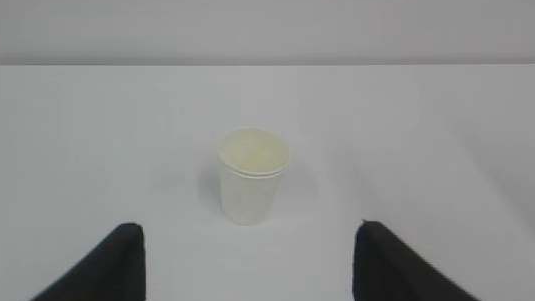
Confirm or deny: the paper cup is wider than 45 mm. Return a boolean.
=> true
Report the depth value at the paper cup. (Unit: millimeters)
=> 519 mm
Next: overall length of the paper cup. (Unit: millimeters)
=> 100 mm
